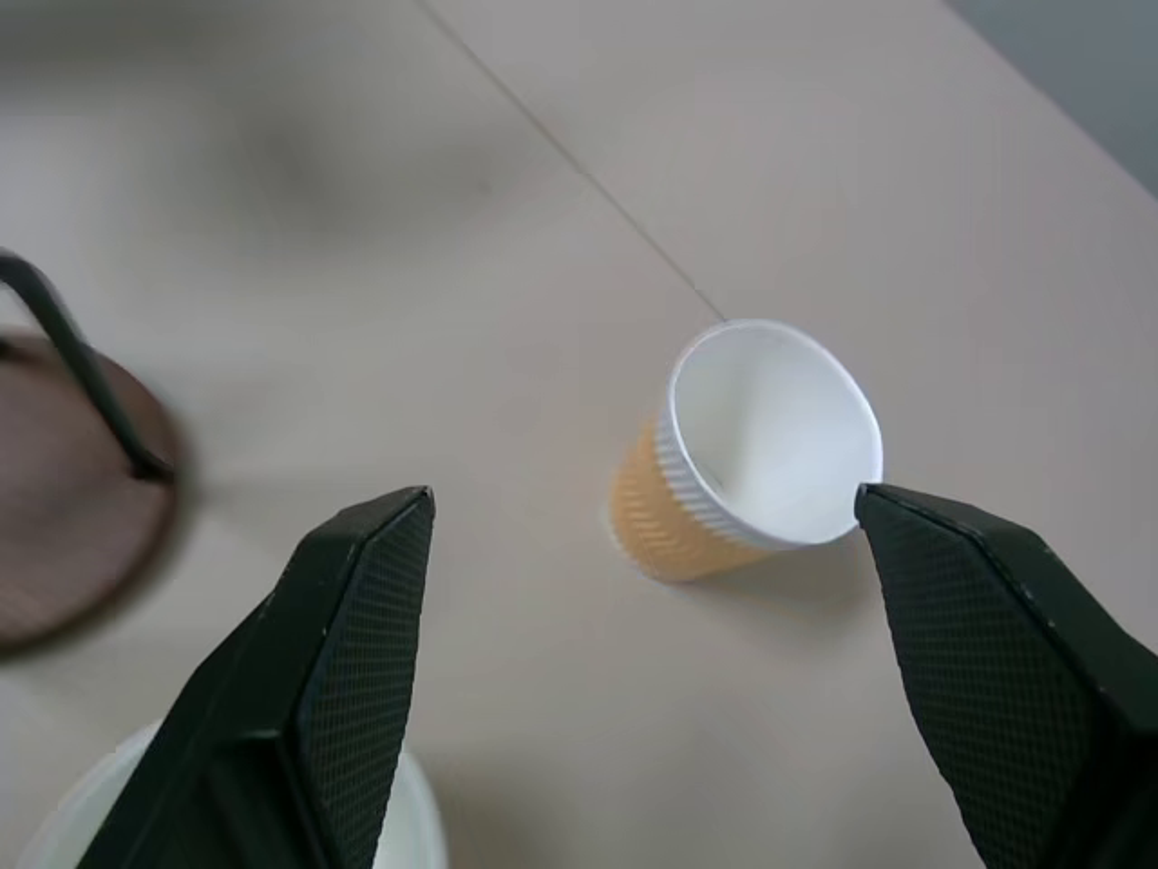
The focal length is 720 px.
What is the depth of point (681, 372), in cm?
23.3
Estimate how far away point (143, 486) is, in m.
0.234
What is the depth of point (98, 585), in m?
0.221
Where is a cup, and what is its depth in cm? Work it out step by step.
Position in the image: (757, 451)
Edges: (694, 578), (819, 344)
Size in the image = √((819 - 694)² + (578 - 344)²) = 265 px
Physical size ≈ 9.4 cm
Distance from the camera = focal length × physical size / size in the image = 720 × 9.4 / 265 = 25.5 cm
